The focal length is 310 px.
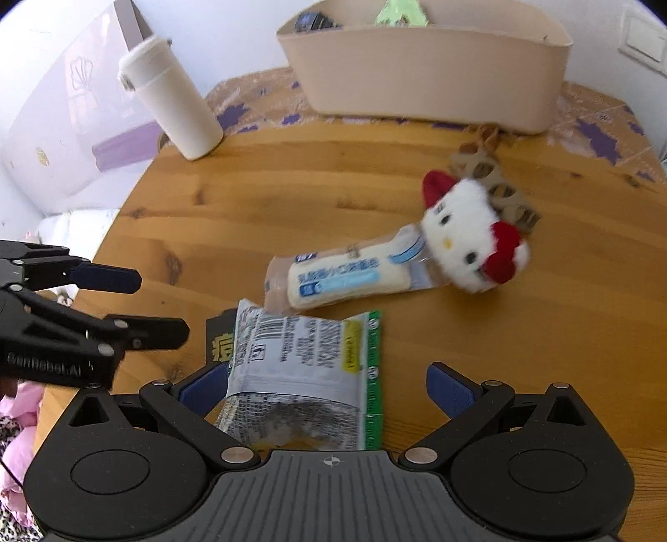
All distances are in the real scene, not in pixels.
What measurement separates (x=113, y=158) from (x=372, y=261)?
747 millimetres

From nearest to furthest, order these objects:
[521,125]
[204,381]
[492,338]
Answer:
[204,381]
[492,338]
[521,125]

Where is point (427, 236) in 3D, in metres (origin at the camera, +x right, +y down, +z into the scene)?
(0.064, -0.033, 0.189)

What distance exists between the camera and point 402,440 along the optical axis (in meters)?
0.176

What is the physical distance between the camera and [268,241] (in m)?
0.267

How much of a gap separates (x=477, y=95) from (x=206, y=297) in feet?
1.023

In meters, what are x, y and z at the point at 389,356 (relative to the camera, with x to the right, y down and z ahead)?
(0.041, 0.047, 0.201)

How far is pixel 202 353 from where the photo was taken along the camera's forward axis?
235 millimetres

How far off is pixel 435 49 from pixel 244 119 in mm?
278

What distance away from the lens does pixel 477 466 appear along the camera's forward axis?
4.9 centimetres

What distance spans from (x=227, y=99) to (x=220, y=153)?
0.520ft

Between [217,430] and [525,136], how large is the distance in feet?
1.170

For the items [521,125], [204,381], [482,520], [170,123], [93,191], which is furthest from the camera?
[93,191]

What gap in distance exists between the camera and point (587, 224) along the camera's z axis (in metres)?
0.197

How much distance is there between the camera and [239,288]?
0.253 metres

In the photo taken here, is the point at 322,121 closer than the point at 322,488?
No

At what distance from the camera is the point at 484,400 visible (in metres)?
0.074

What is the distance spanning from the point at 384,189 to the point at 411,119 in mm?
108

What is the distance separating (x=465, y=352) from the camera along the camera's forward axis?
0.621 ft

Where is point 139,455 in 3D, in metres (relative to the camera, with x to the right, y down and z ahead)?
(-0.039, 0.035, 0.048)

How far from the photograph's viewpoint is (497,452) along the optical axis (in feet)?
0.167

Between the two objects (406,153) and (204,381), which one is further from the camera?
(406,153)

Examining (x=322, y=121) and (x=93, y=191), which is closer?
(x=322, y=121)
